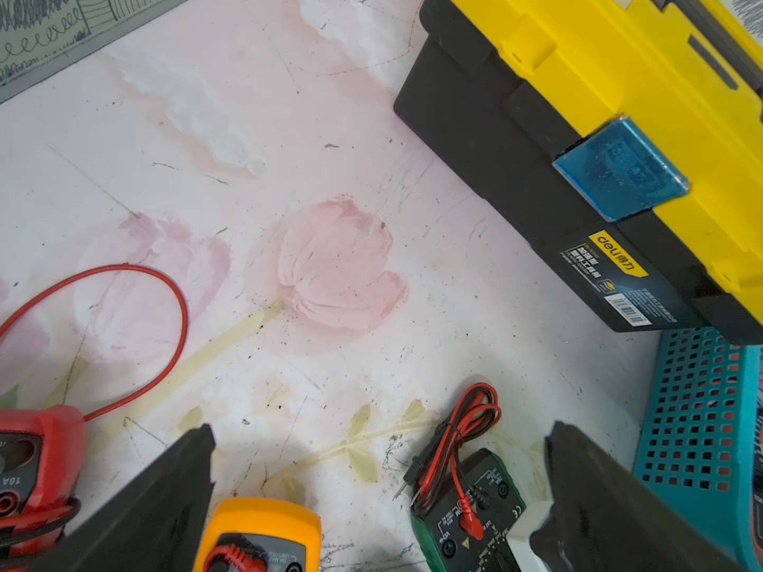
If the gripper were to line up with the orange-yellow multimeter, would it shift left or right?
left
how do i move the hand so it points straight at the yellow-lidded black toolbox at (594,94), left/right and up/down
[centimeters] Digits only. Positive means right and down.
(13.4, -6.8)
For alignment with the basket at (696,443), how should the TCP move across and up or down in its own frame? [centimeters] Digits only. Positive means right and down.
(25.8, 17.8)
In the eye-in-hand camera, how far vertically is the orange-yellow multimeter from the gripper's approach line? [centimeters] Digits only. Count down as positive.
12.8
